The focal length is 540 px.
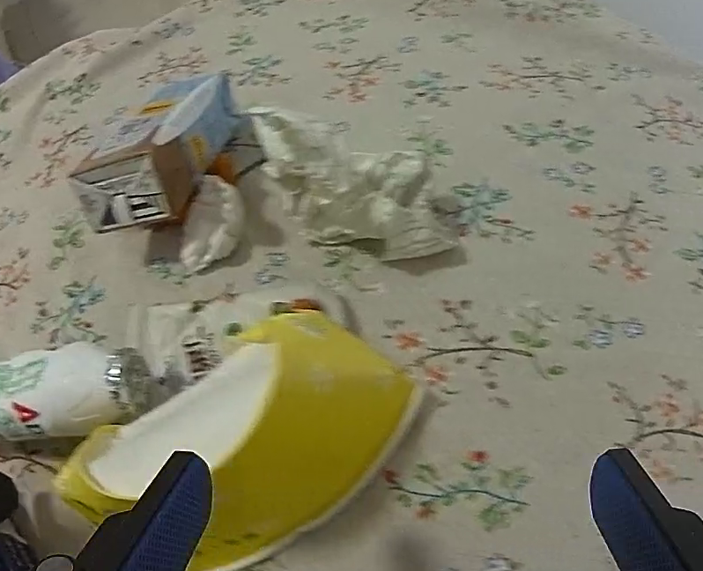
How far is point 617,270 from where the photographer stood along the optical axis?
237mm

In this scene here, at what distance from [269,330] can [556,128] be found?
0.225 m

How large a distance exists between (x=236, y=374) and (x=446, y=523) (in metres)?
0.093

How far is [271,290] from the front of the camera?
236 millimetres

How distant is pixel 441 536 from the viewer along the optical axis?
0.580 ft

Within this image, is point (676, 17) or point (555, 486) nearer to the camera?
point (555, 486)

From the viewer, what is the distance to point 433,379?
0.216 m

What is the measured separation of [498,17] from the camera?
0.362m

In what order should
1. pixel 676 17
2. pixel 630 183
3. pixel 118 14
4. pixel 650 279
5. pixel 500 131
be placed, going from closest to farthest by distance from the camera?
1. pixel 650 279
2. pixel 630 183
3. pixel 500 131
4. pixel 676 17
5. pixel 118 14

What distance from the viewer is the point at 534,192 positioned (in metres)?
0.271

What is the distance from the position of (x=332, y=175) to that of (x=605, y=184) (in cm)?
15.5

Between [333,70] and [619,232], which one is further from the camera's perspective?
[333,70]

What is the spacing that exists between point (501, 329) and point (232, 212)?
5.27 inches

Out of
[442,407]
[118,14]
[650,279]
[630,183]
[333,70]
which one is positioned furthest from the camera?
[118,14]

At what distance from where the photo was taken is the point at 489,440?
0.197 m

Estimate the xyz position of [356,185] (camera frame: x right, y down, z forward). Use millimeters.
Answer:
(2, -41, 221)

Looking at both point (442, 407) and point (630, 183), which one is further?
point (630, 183)

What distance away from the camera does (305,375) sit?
155 millimetres

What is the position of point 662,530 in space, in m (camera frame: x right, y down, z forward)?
(0.052, 0.042, 0.074)

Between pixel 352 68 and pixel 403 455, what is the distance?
26.4 cm

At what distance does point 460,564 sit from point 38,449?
0.624ft

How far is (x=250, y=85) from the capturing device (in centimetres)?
35.4

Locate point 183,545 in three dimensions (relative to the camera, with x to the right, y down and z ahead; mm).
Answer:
(-34, 51, 95)
